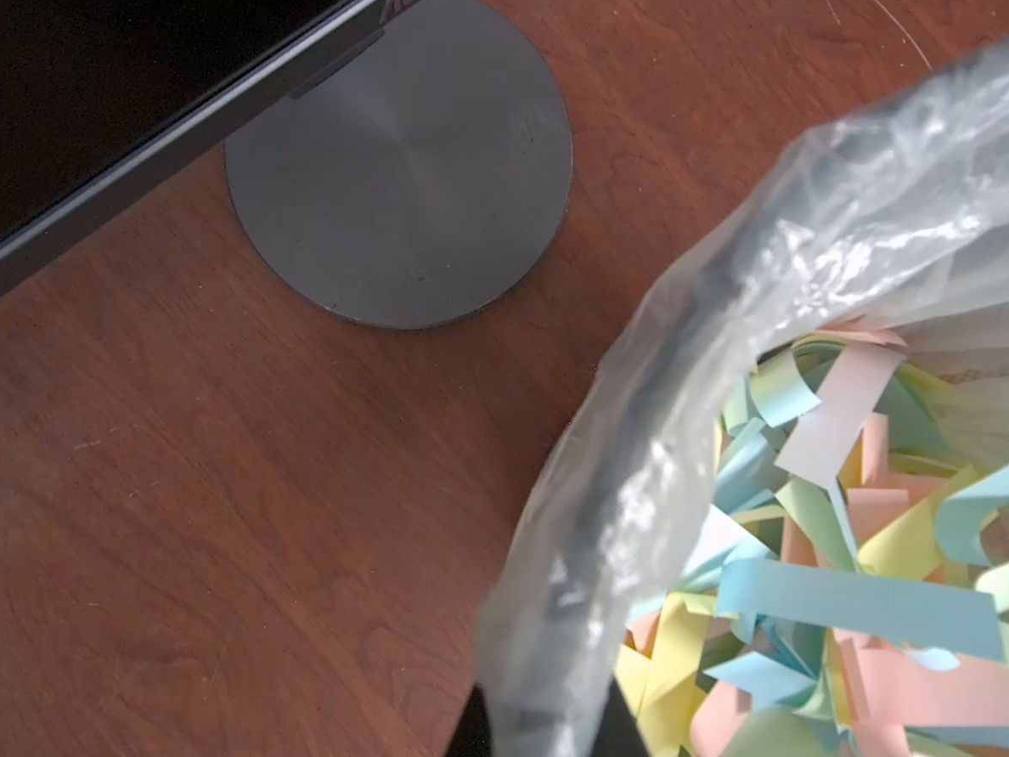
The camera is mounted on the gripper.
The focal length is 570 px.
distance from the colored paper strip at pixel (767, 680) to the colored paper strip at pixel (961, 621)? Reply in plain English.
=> The distance separating the colored paper strip at pixel (767, 680) and the colored paper strip at pixel (961, 621) is roughly 0.062 m.
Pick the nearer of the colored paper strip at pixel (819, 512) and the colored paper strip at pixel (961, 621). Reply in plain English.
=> Of the colored paper strip at pixel (819, 512) and the colored paper strip at pixel (961, 621), the one in front from the camera's view is the colored paper strip at pixel (961, 621).
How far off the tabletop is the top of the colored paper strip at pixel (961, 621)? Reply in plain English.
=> Measured up from the tabletop, the highest point of the colored paper strip at pixel (961, 621) is at 0.180 m.
